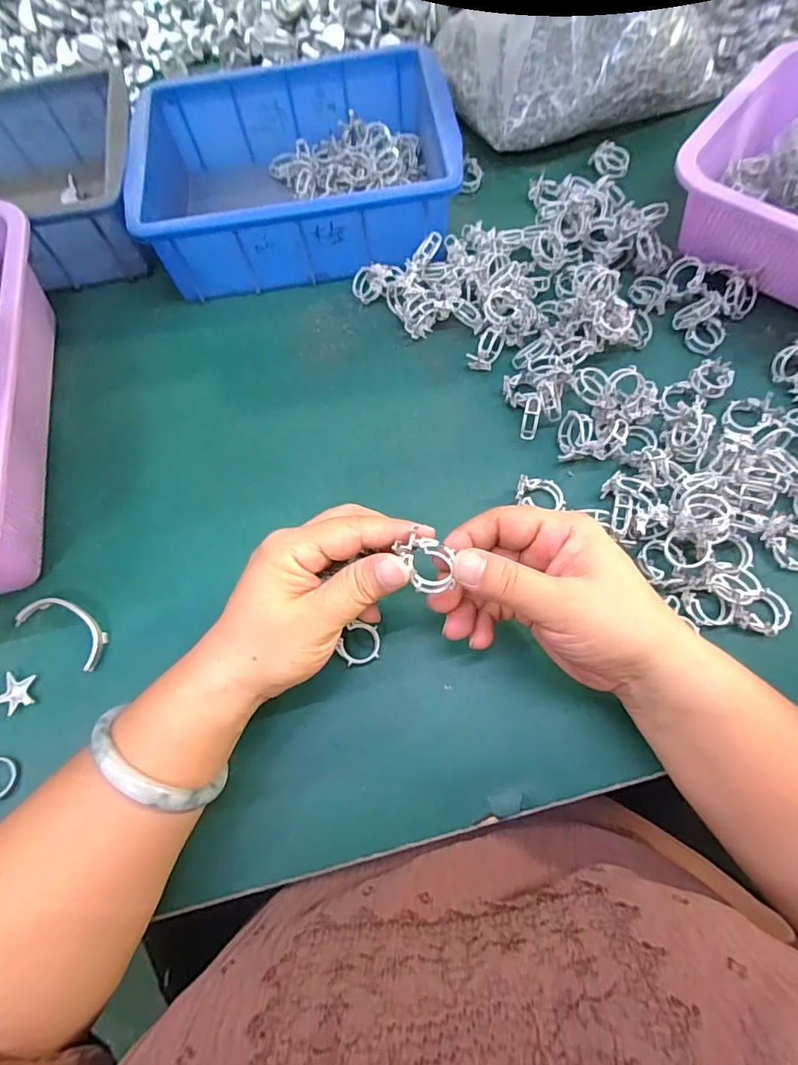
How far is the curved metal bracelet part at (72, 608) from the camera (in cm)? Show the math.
Edge pixels: (19, 610), (99, 664)
Physical size ~ 6.0 cm
Size in pixels = sqrt((99 - 19)**2 + (664 - 610)**2) = 97 px
Focal length ~ 500 px
Depth = focal length * physical size / size in pixels = 500 * 6.0 / 97 = 30.9 cm
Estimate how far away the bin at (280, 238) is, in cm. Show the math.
Edge pixels: (123, 200), (462, 148)
Physical size ~ 28.2 cm
Size in pixels = sqrt((462 - 123)**2 + (200 - 148)**2) = 343 px
Depth = focal length * physical size / size in pixels = 500 * 28.2 / 343 = 41.1 cm
